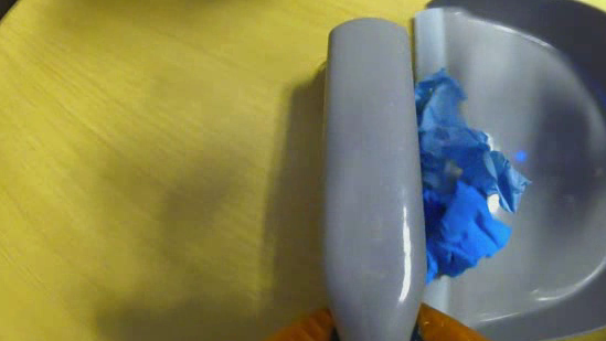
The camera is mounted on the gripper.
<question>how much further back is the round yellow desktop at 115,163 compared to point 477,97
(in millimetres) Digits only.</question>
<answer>27</answer>
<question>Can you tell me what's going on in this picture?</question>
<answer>A gripper with orange fingertips is at a long, smooth grey object with a rounded end, above a yellow wooden surface and beside a grey container holding crumpled blue scraps.</answer>
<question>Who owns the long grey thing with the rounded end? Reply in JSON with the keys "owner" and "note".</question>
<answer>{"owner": null, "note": "The photo doesn't show who owns it, so I can't tell."}</answer>
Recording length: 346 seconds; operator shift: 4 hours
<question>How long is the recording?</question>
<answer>The recording is 346 seconds long.</answer>
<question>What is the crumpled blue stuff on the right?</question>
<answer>It looks like scraps of crumpled paper or tissue.</answer>
